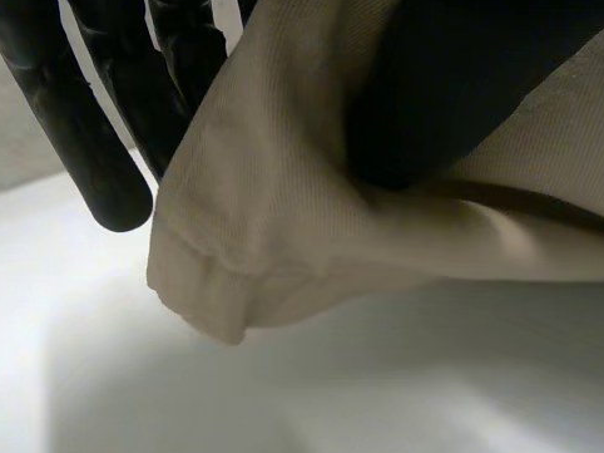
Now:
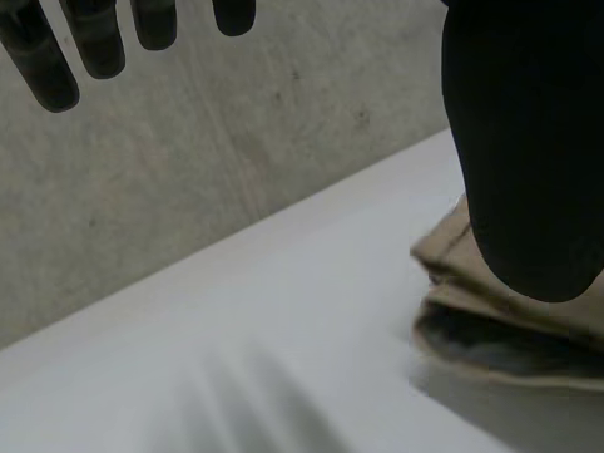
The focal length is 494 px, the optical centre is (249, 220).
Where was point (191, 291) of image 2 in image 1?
[62, 206]
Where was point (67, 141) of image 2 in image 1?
out of view
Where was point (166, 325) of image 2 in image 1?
[20, 241]
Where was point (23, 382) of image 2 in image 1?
out of view
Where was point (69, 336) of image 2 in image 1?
out of view
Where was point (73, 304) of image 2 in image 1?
out of view
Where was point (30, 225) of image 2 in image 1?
out of view
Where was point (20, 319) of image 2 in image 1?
out of view
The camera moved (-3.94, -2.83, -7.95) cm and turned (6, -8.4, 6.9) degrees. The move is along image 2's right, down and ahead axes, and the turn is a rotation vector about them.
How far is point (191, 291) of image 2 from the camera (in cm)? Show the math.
Match in image 1: (62, 206)
Lens distortion: small
Corrected for the turn = (62, 206) rotated by (-6, 8.4, -6.9) degrees = (143, 275)
Parallax in x = 143 − 191 = -48 px
Pixels from centre = 143 − 249 = -106 px
Depth = (focal length × move right − pixels from centre × move ahead) ÷ parallax = (494 × (-3.94) − (-106) × (-7.95)) ÷ (-48) = (-1946.36 − 842.7) ÷ (-48) = -2789.06 ÷ (-48) = 58.1 cm
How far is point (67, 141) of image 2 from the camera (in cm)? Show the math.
Match in image 1: out of view, so can't triangulate
Depth by eye ≈ 62.7 cm
